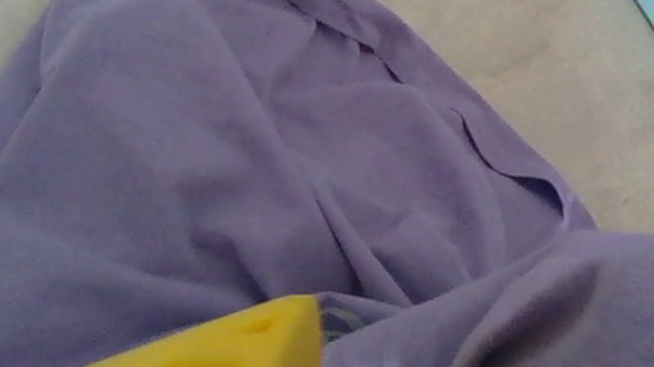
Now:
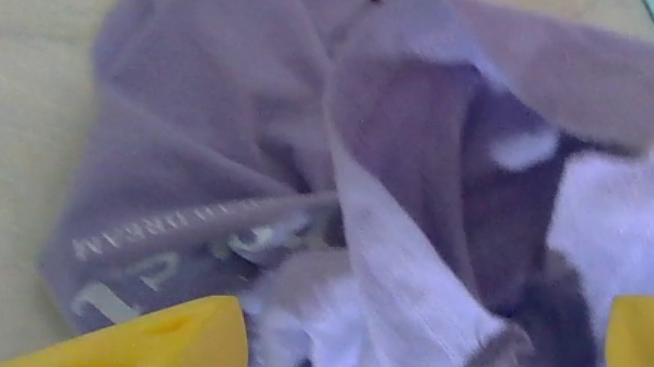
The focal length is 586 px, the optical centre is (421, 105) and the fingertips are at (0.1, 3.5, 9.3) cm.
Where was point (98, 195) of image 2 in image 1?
out of view
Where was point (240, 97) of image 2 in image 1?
[160, 187]
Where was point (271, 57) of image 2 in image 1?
[196, 128]
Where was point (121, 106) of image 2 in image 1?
[2, 229]
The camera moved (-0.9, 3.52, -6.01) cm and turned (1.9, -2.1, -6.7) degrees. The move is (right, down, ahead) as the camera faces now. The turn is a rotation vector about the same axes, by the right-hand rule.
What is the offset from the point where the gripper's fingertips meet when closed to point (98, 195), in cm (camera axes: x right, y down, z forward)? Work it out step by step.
Same point in image 1: out of view, so can't triangulate
Depth ≈ 25.1 cm
Right of the camera ≈ -14.0 cm
Down from the camera ≈ 3.9 cm
Offset = (right, down, depth) - fingertips = (-14.0, 3.9, 25.1) - (0.1, 3.5, 9.3) = (-14.1, 0.4, 15.8) cm
If I closed now, would that point be between the fingertips? no
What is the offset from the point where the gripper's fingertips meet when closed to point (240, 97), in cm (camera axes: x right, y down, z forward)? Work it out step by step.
Same point in image 1: (160, 187)
Lens distortion: small
Corrected for the turn = (160, 187) rotated by (-1.9, 2.1, 6.7) degrees = (175, 176)
Disparity in y = 176 - 97 = 79 px
Pixels from centre = 176 - 105 = 71 px
Depth = (focal length · move down - pixels from centre · move ahead) / disparity = (586 · 3.52 - 71 · (-6.01)) / 79 = (2062.72 - (-426.71)) / 79 = 2489.43 / 79 = 31.5 cm
Right of the camera = (x - centre x) · depth / focal length = (240 - 421) · 31.5 / 586 = -9.7 cm
Down from the camera = (y - centre y) · depth / focal length = (97 - 105) · 31.5 / 586 = -0.4 cm
Offset = (right, down, depth) - fingertips = (-9.7, -0.4, 31.5) - (0.1, 3.5, 9.3) = (-9.8, -3.9, 22.2) cm
If I closed now, would that point be between the fingertips? no
